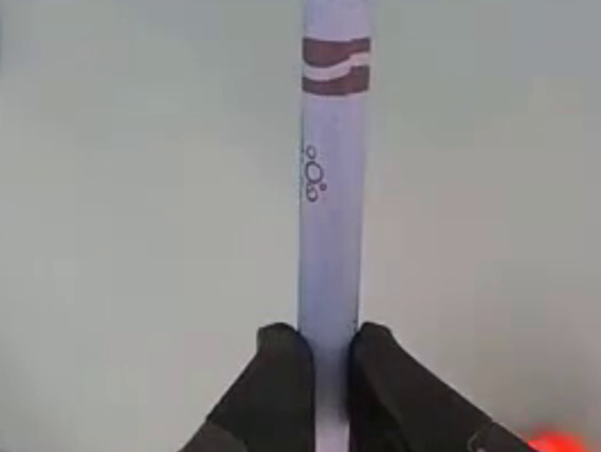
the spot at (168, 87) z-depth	19.7 cm.
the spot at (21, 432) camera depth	24.0 cm.
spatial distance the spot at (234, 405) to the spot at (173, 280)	14.5 cm.
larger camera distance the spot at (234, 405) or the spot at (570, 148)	The spot at (570, 148).
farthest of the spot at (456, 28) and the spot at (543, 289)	The spot at (543, 289).
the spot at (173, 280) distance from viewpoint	22.1 cm.
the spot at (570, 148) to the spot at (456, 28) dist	4.9 cm.
